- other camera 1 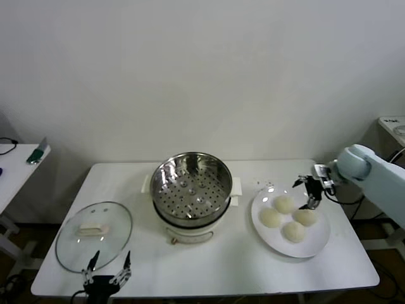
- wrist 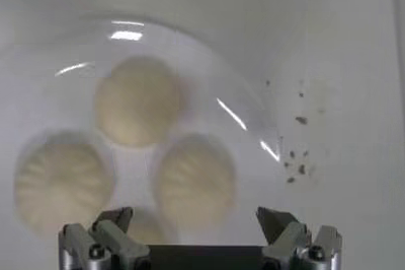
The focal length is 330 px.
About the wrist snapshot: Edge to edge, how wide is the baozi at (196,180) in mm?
82 millimetres
